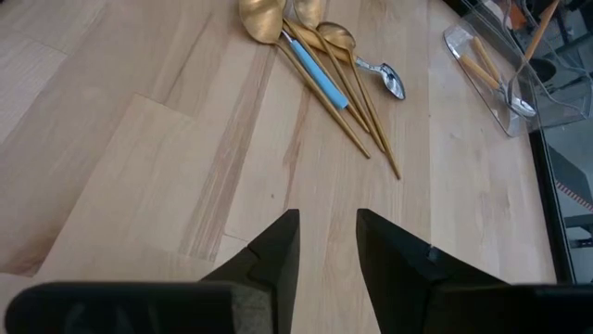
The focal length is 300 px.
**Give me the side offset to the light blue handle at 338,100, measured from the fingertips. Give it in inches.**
1.1 inches right

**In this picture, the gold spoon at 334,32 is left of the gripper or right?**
right

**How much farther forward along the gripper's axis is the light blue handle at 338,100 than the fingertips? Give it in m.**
0.224 meters

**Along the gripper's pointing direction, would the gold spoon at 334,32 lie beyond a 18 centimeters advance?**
yep

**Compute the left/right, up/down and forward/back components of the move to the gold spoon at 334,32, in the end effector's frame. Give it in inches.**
1.1 inches right, then 3.2 inches up, then 11.0 inches forward

